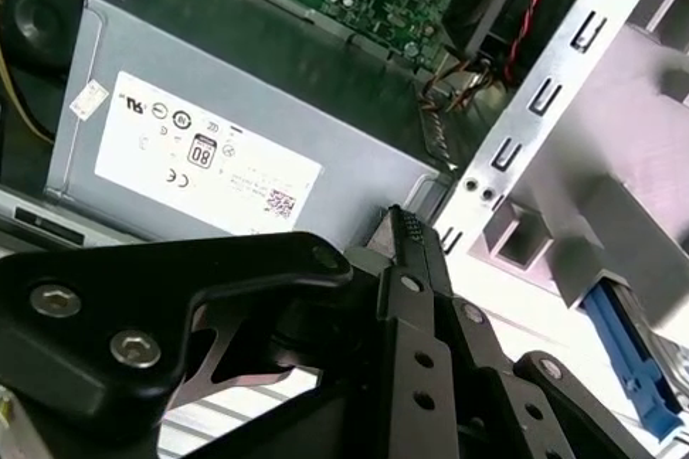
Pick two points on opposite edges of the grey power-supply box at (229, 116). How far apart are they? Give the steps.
Actual size ≈ 13.4 cm
Opposite edges: (68, 82), (435, 161)
Size in the image = √((435 - 68)² + (161 - 82)²) = 375 px
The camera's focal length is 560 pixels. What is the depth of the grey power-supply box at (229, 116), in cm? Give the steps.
Depth = focal length · actual size / size in the image = 560 · 13.4 / 375 = 20.0 cm
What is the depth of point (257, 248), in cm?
10.7
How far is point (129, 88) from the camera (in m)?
0.195
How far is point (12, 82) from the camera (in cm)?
27.5
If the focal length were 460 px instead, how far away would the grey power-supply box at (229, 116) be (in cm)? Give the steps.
Depth = focal length · actual size / size in the image = 460 · 13.4 / 375 = 16.4 cm
